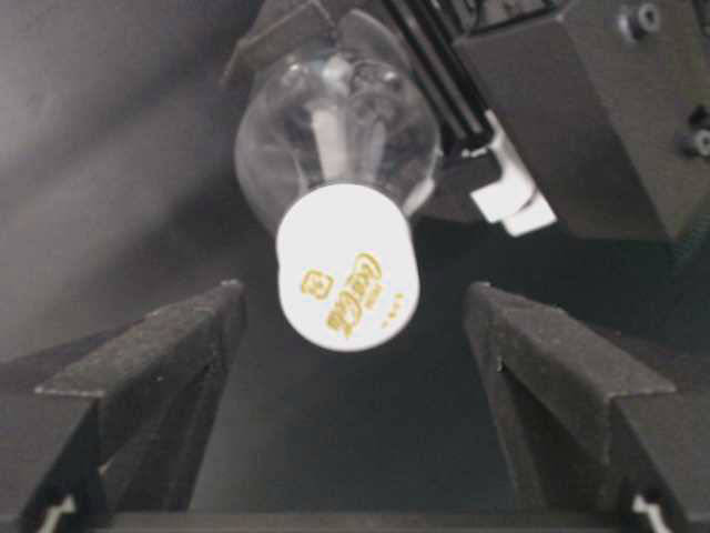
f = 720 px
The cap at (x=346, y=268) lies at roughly 16.1 cm from the camera.
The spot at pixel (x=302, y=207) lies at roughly 17.4 cm from the camera.
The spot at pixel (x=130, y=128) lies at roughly 33.0 cm from the camera.
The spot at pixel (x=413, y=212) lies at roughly 23.5 cm from the camera.
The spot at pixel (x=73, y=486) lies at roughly 8.5 cm from the camera.
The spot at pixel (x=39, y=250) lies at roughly 35.2 cm from the camera.
